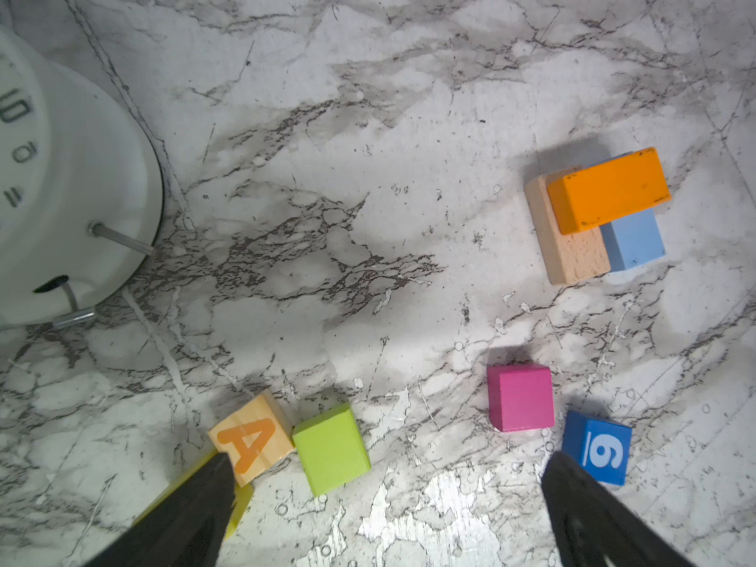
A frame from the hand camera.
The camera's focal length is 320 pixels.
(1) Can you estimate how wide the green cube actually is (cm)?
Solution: 3.0
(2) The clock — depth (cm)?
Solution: 10.9
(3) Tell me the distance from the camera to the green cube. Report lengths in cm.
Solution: 15.4
